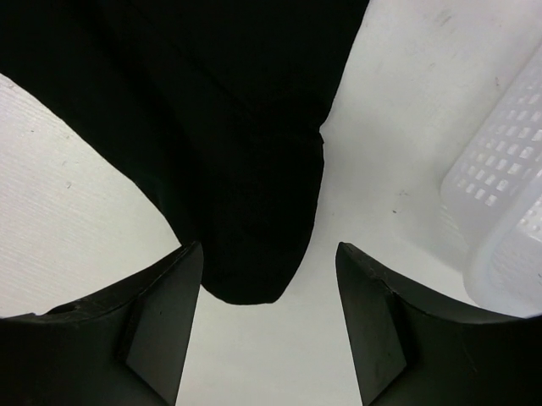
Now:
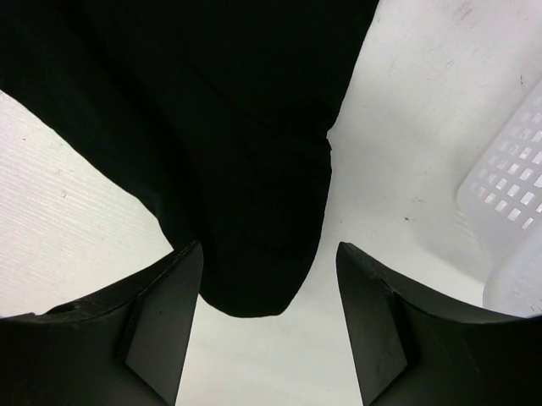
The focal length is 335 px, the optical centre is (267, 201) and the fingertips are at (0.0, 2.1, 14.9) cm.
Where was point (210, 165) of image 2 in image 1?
[210, 157]
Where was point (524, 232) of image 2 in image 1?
[498, 213]
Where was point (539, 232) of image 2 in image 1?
[511, 213]
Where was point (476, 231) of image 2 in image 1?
[458, 223]
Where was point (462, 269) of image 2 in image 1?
[446, 260]
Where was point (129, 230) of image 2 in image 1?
[131, 220]
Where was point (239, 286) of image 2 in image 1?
[236, 273]
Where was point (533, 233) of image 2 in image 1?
[505, 213]
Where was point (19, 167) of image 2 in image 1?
[25, 159]
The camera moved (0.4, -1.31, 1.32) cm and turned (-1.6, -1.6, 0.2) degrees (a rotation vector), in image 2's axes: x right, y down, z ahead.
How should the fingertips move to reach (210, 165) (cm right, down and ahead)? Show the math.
Match in image 1: (210, 157)
Lens distortion: small
With the camera's turn undone = (210, 157) rotated by (1.6, 1.6, -0.2) degrees = (219, 148)
Parallax in y = 148 - 165 = -17 px
Pixels from centre = 148 - 201 = -53 px
Depth = (focal length * move down - pixels from centre * move ahead) / parallax = (335 * (-1.31) - (-53) * 1.32) / (-17) = (-438.85 - (-69.96)) / (-17) = -368.89 / (-17) = 21.7 cm
Right of the camera = (x - centre x) * depth / focal length = (210 - 267) * 21.7 / 335 = -3.7 cm
Down from the camera = (y - centre y) * depth / focal length = (165 - 201) * 21.7 / 335 = -2.3 cm
From the fingertips = (right, down, depth) - fingertips = (-3.7, -2.3, 21.7) - (0.0, 2.1, 14.9) = (-3.7, -4.4, 6.8) cm
Would the fingertips close on that exact spot? no
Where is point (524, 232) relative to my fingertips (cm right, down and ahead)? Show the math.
Match in image 1: (498, 213)
Lens distortion: small
With the camera's turn undone = (498, 213) rotated by (1.6, 1.6, -0.2) degrees = (512, 203)
Parallax in y = 203 - 232 = -29 px
Pixels from centre = 203 - 201 = 2 px
Depth = (focal length * move down - pixels from centre * move ahead) / parallax = (335 * (-1.31) - 2 * 1.32) / (-29) = (-438.85 - 2.64) / (-29) = -441.49 / (-29) = 15.2 cm
Right of the camera = (x - centre x) * depth / focal length = (524 - 267) * 15.2 / 335 = 11.7 cm
Down from the camera = (y - centre y) * depth / focal length = (232 - 201) * 15.2 / 335 = 1.4 cm
From the fingertips = (right, down, depth) - fingertips = (11.7, 1.4, 15.2) - (0.0, 2.1, 14.9) = (11.7, -0.7, 0.3) cm
Would the fingertips close on that exact spot? no
